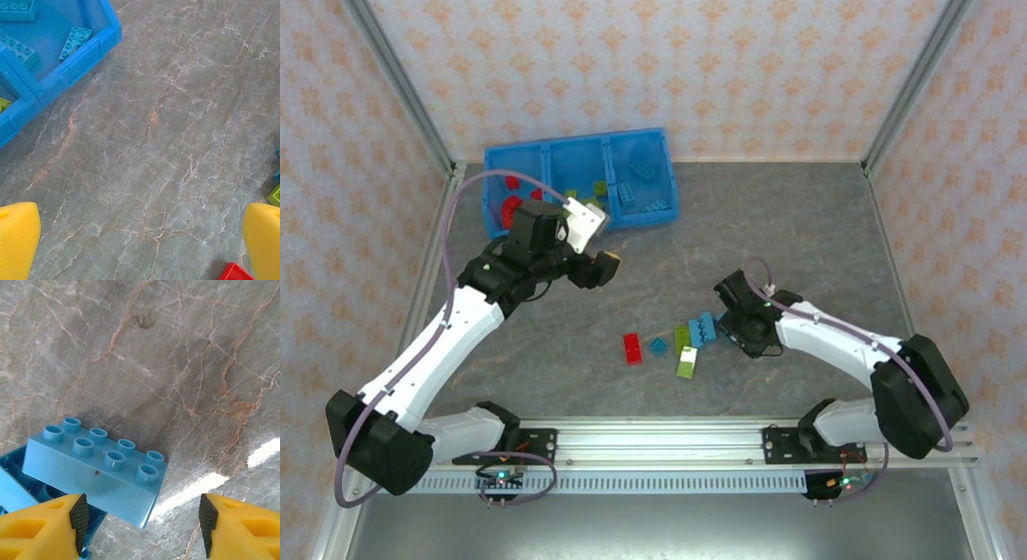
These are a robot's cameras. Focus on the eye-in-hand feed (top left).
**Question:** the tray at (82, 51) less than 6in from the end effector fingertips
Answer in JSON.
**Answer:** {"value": false}

